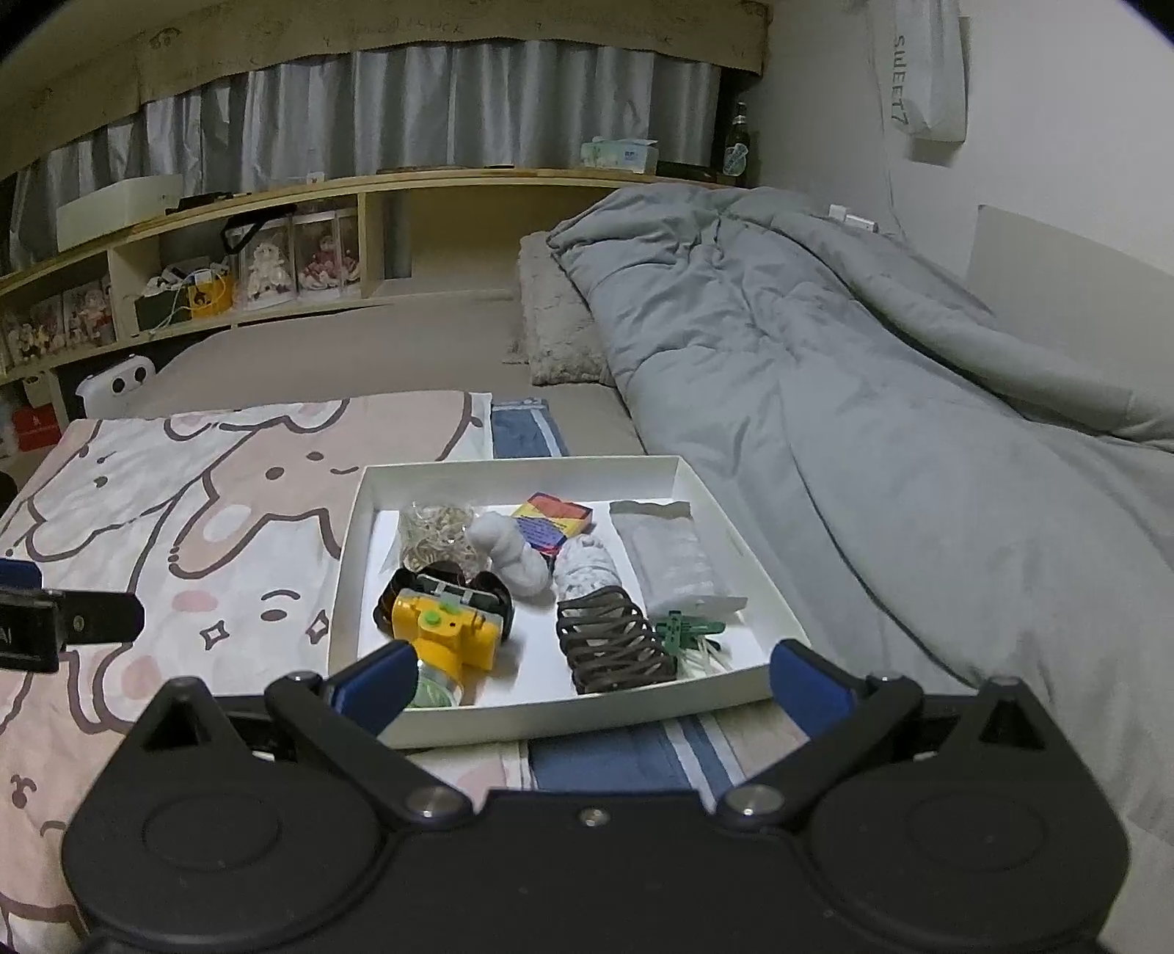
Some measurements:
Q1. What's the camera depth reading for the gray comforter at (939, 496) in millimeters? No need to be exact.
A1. 326 millimetres.

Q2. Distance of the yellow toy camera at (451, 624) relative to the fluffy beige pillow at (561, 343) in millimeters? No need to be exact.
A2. 612 millimetres.

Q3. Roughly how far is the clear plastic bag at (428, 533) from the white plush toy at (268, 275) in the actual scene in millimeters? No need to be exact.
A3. 1080 millimetres.

